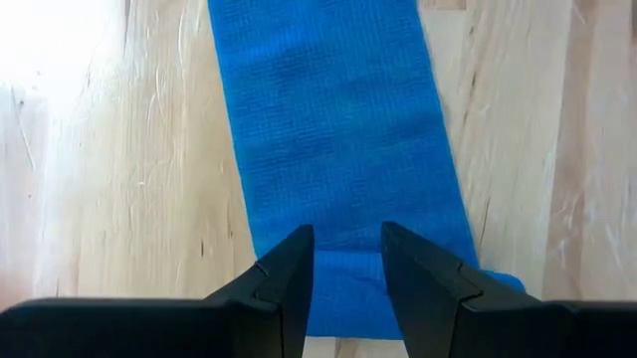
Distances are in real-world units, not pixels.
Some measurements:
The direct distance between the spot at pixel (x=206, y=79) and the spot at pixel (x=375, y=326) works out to fifteen centimetres.
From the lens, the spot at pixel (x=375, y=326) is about fifteen centimetres away.
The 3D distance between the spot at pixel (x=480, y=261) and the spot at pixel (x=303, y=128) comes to ten centimetres.
